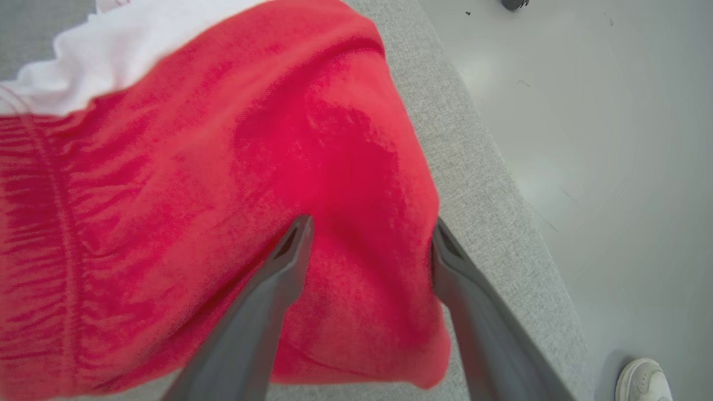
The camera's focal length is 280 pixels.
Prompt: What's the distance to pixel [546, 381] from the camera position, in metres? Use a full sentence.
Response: Measured from the camera, pixel [546, 381] is 0.051 metres away.

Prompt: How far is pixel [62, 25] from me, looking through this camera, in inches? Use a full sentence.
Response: The estimated depth of pixel [62, 25] from the camera is 4.6 inches.

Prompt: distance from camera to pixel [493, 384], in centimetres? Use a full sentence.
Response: From the lens, pixel [493, 384] is about 5.5 centimetres away.

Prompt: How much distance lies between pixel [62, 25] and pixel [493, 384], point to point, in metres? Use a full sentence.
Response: Pixel [62, 25] and pixel [493, 384] sit about 0.211 metres from each other.

